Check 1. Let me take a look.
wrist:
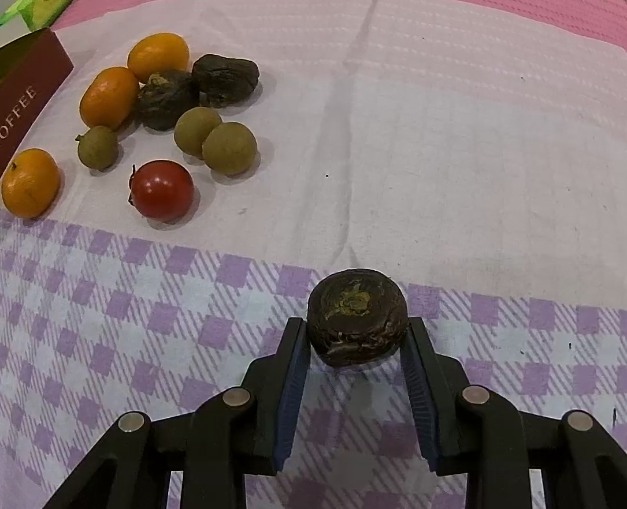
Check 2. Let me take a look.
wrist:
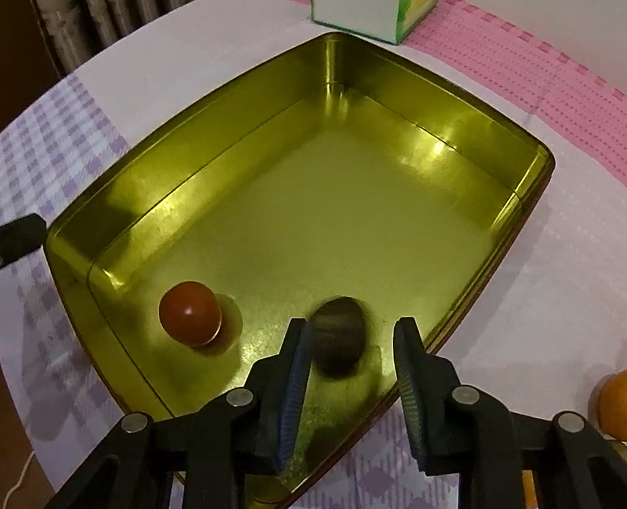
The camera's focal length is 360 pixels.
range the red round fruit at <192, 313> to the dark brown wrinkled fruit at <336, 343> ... 6.9 cm.
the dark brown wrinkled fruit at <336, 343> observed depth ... 16.8 cm.
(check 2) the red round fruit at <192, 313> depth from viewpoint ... 15.6 cm.
